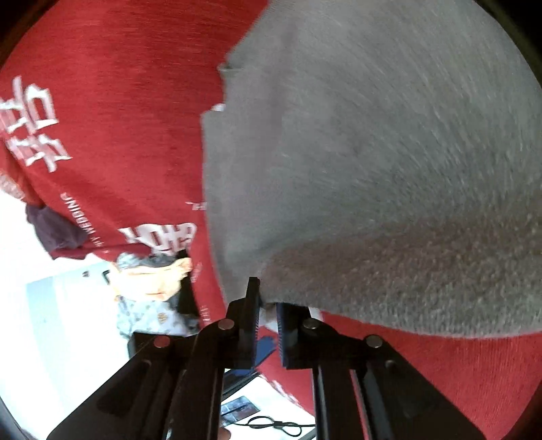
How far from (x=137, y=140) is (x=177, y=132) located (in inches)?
2.63

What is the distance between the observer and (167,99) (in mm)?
196

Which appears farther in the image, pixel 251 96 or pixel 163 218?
pixel 163 218

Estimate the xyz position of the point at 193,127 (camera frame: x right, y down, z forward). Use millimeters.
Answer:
(-100, -144, 253)

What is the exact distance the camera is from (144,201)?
0.427 metres

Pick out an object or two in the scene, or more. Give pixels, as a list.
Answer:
- fabric (373,169)

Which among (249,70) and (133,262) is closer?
(249,70)

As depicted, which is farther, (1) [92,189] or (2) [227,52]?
(1) [92,189]

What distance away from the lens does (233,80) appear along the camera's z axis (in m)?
0.196

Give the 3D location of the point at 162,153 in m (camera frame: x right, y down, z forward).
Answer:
(-0.163, -0.122, 0.284)

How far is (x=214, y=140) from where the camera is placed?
24.3cm

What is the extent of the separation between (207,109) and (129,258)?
82.5 centimetres

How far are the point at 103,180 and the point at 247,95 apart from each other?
344 mm

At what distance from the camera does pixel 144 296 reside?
2.468ft

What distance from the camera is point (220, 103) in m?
0.229

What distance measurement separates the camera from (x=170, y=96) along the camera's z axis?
193mm

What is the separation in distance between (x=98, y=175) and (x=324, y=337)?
17.74 inches

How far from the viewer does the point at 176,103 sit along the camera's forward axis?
0.680ft
